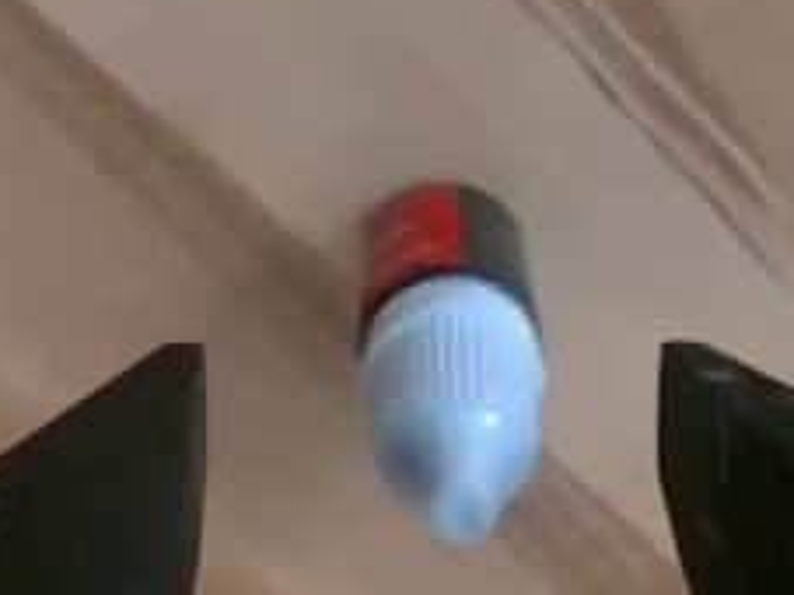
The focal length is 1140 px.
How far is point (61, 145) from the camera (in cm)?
13.2
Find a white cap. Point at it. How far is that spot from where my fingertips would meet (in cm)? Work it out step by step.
Where the fingertips would meet: at (441, 388), depth ~ 10.9 cm
White cap: at (452, 348), depth ~ 10.1 cm
Ahead = object depth - fingertip depth = 10.1 - 10.9 = -0.8 cm
Right of the fingertips ~ 0.0 cm
Down from the fingertips ~ -0.5 cm
Straight-line distance = sqrt(ahead**2 + right**2 + down**2) = sqrt((-0.8)**2 + 0.0**2 + (-0.5)**2) = 0.9 cm
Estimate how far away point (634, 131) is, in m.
0.13
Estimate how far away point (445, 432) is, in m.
0.10
